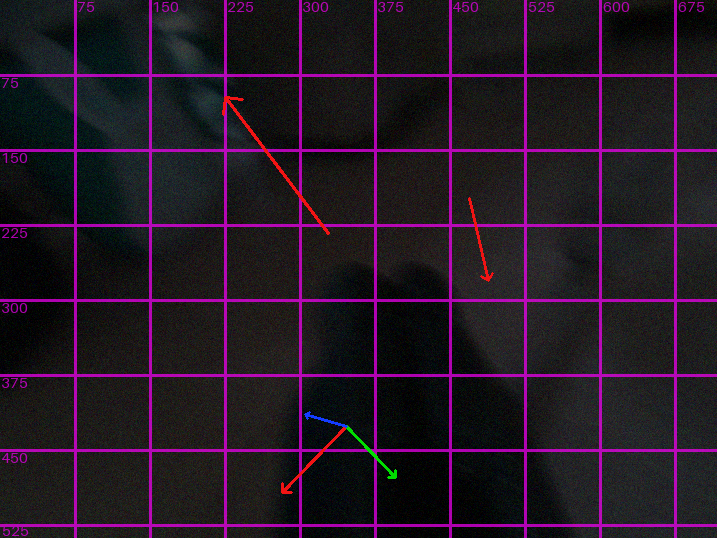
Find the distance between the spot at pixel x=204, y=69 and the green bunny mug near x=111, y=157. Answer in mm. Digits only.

85

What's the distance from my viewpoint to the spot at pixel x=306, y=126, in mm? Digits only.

242

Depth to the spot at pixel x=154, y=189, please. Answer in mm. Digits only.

195

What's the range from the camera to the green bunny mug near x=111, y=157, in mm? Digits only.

181

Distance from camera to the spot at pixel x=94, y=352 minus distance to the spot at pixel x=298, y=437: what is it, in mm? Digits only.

120

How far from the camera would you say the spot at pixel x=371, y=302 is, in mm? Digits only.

81

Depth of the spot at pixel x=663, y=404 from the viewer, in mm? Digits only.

102

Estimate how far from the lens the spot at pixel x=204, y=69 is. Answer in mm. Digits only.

238

